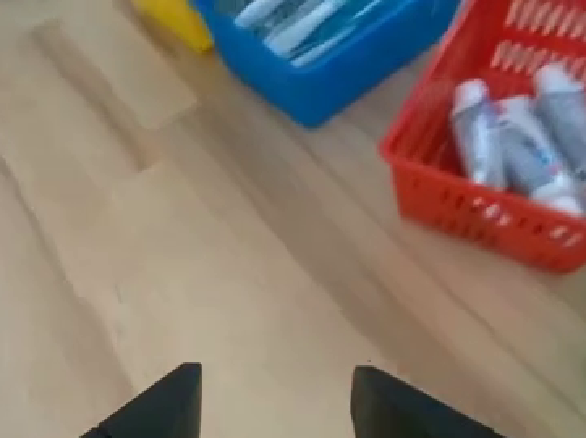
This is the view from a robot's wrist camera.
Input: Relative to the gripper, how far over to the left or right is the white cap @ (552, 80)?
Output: Looks like 6.5 in right.
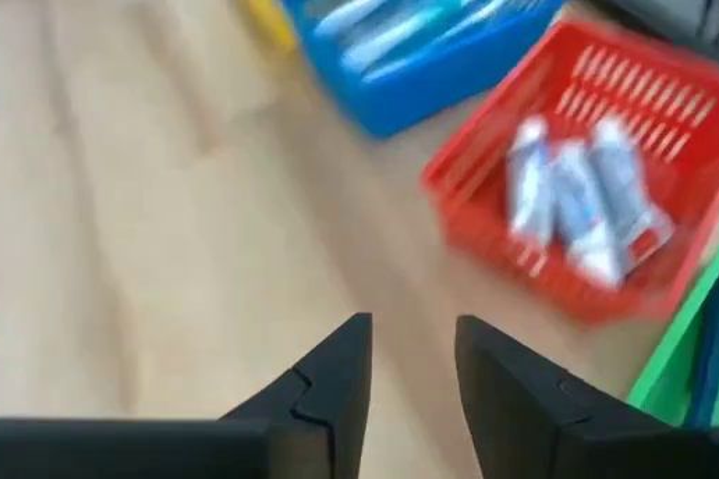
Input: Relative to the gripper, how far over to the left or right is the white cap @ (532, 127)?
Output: Looks like 3.0 in right.
